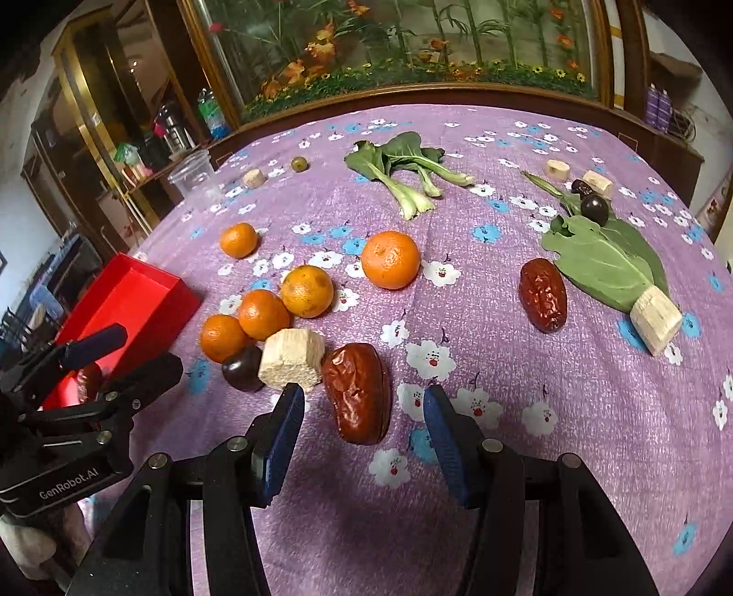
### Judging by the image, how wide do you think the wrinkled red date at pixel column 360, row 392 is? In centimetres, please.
3.0 cm.

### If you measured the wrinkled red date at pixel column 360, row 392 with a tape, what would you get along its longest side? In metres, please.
0.047 m.

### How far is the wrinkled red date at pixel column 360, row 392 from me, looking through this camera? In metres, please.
0.117 m.

